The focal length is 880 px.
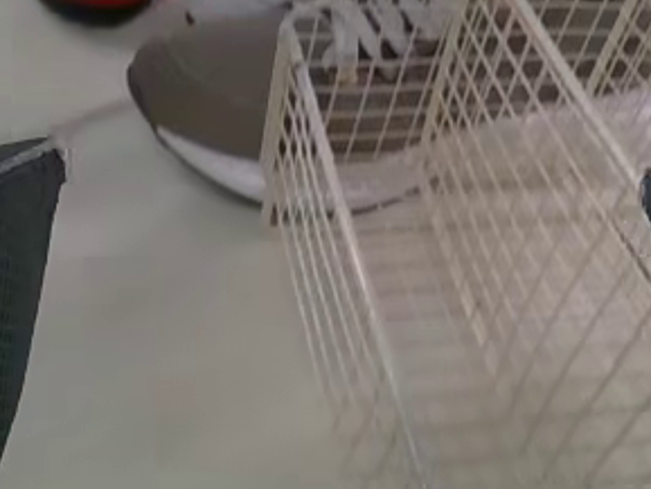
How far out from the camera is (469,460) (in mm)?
300

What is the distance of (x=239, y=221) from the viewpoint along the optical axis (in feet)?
1.181

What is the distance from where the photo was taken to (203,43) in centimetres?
36.3

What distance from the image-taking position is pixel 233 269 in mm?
344

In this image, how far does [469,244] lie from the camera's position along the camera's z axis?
361 mm

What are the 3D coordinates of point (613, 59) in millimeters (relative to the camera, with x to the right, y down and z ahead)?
(112, -72, 338)

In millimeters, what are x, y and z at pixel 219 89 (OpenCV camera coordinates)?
(-43, -63, 349)

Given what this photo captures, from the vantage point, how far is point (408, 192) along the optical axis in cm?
37.5

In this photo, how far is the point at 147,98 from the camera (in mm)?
358

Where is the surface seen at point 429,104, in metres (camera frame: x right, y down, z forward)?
(0.042, -0.058, 0.359)

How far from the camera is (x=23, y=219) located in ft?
0.288

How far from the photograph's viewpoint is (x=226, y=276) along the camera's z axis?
13.44 inches
